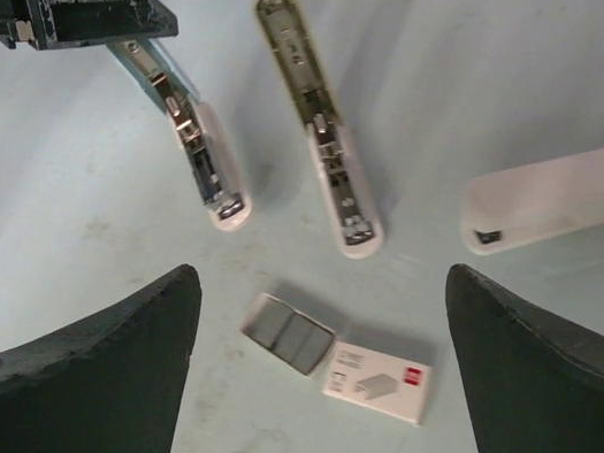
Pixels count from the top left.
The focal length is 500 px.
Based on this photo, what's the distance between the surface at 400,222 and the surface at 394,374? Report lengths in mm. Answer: Approx. 100 mm
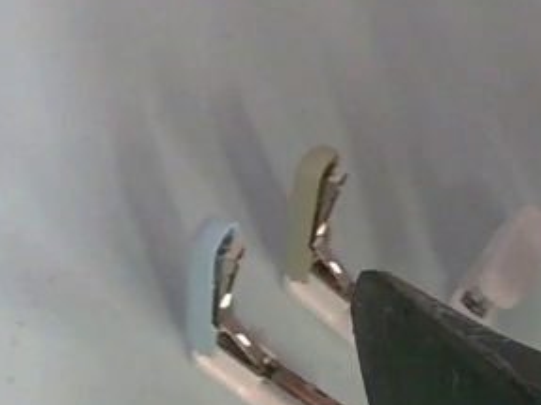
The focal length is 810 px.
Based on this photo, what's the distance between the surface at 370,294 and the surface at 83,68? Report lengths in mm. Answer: Approx. 485 mm
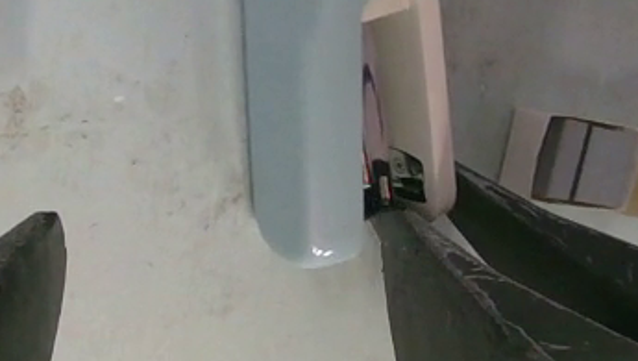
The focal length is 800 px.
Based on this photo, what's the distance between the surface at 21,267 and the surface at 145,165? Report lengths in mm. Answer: Approx. 78 mm
